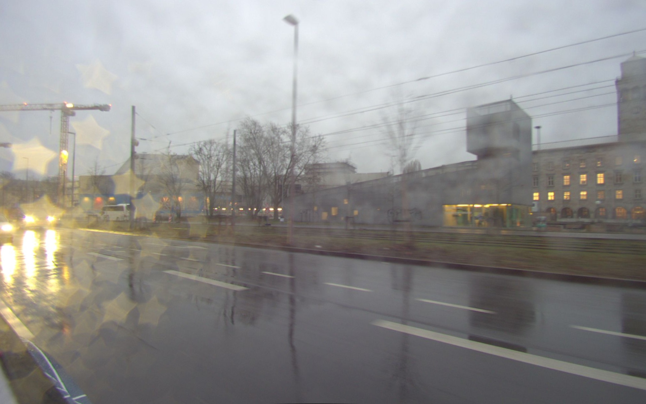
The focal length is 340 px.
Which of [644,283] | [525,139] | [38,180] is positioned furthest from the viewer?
[38,180]

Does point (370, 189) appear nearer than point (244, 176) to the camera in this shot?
Yes

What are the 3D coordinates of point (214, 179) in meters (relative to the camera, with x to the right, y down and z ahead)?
(-20.80, -4.05, 67.24)

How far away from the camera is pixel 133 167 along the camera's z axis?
27.5 meters

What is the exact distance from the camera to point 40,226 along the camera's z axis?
29.9 meters

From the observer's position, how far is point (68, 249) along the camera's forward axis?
14.3 m

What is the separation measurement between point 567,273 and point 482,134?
34455 millimetres

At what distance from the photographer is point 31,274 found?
8190 millimetres

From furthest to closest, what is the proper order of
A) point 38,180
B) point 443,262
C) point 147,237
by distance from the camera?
1. point 38,180
2. point 147,237
3. point 443,262

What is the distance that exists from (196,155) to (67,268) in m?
62.3

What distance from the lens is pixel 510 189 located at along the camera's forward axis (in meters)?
35.5

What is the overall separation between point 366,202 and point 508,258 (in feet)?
128

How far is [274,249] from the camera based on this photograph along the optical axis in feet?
40.8

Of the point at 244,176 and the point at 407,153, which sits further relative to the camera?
the point at 244,176

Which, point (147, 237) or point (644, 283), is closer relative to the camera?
point (644, 283)

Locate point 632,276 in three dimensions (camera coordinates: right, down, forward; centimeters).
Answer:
(619, 145, 661)

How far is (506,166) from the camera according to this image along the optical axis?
35757mm

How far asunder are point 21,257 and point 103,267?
15.6 ft

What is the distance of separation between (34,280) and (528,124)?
47.7m

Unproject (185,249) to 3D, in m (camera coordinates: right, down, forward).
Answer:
(-5.25, 1.87, 13.25)

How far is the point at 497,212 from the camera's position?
31.9 metres

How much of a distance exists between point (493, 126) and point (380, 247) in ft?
102

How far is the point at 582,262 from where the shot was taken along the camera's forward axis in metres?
8.46
